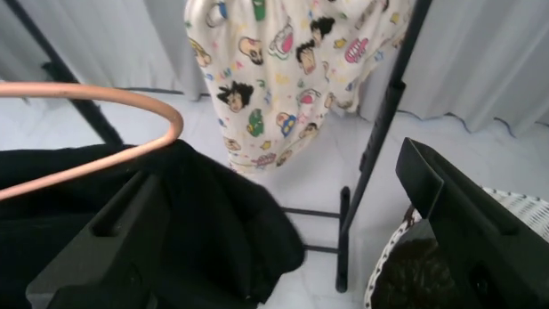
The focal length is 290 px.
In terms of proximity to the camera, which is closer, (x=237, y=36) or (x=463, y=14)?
(x=237, y=36)

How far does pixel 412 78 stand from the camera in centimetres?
127.3

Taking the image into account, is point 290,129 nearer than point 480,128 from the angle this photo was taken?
Yes

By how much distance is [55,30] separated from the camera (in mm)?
1292

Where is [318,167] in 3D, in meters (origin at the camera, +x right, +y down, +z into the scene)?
(0.199, 0.060, 1.297)

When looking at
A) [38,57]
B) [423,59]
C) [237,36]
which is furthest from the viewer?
[38,57]

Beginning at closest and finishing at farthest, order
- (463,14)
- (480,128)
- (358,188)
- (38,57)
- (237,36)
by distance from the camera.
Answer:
(237,36) < (358,188) < (463,14) < (480,128) < (38,57)

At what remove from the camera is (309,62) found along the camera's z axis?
0.490 m

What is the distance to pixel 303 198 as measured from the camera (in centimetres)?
121.7

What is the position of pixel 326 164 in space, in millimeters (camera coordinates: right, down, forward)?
(233, 44, 1307)

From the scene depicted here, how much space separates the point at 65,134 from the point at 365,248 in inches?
61.96

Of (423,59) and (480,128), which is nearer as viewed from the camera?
(423,59)

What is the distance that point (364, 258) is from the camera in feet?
3.498

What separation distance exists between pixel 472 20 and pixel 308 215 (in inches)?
36.65

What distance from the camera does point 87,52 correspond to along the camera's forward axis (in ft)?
4.744

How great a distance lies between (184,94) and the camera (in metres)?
1.564

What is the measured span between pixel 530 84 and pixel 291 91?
3.975ft

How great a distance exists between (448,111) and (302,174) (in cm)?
79.0

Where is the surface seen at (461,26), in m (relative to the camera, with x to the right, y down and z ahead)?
(0.680, -0.467, 1.042)

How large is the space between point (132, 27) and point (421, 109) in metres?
1.447

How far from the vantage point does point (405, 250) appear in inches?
37.67

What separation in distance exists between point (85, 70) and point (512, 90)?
2018 millimetres

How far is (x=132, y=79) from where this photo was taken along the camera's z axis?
5.270 feet
